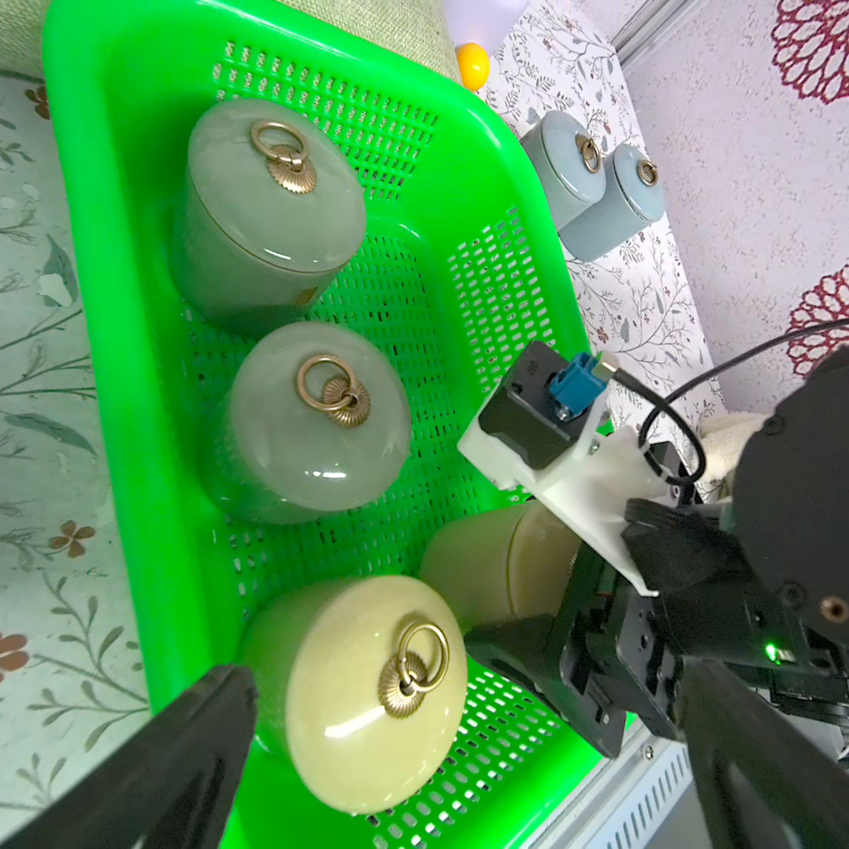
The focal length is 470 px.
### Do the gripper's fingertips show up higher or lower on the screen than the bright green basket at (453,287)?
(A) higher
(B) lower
(B) lower

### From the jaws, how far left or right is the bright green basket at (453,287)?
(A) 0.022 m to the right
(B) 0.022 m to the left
(B) 0.022 m to the left

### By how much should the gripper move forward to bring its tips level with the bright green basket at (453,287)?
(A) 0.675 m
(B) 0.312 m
(B) 0.312 m

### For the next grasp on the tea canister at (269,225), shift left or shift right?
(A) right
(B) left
(B) left

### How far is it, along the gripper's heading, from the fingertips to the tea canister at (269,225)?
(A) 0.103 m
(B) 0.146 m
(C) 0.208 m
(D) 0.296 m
(B) 0.146 m

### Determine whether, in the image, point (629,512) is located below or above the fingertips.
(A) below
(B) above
(B) above

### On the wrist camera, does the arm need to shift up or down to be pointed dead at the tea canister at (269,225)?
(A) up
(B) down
(A) up

